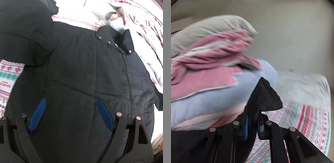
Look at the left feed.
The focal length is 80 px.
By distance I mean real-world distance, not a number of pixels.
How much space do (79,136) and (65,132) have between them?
0.103ft

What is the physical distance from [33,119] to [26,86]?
0.305 ft

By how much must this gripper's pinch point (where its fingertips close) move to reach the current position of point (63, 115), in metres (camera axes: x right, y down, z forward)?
(-0.018, 0.036, 0.009)

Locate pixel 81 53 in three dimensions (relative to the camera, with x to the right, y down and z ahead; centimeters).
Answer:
(0.2, -7.5, 19.8)

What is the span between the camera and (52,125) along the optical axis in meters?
0.124

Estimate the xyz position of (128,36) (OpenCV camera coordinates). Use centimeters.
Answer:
(23.1, -20.6, 26.9)

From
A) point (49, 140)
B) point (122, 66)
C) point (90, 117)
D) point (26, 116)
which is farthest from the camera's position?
point (122, 66)

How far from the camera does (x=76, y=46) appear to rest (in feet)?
0.661

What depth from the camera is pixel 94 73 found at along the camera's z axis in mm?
193

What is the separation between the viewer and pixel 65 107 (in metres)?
0.147

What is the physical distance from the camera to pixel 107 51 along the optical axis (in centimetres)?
24.2

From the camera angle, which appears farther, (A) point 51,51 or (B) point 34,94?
(A) point 51,51

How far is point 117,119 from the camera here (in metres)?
0.068

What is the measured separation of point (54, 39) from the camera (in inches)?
7.14

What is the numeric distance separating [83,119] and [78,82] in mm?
82

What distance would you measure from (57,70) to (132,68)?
28.9 cm

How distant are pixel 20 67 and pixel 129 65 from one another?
0.368 metres

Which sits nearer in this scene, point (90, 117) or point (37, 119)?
point (37, 119)

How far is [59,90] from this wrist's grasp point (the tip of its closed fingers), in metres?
0.039

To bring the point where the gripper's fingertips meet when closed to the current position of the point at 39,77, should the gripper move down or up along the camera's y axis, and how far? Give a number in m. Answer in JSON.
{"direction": "up", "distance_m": 0.039}

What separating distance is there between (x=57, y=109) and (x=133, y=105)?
0.220m

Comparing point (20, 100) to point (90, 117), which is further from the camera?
point (90, 117)

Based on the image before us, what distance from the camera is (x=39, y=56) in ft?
0.495

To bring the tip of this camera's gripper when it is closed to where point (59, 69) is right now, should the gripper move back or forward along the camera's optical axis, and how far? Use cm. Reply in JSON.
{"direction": "forward", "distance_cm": 3.8}

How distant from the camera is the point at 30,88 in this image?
0.426 feet

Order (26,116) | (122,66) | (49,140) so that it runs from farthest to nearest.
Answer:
(122,66), (49,140), (26,116)

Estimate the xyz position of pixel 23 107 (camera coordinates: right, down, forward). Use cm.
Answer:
(-10.8, 5.1, 10.8)
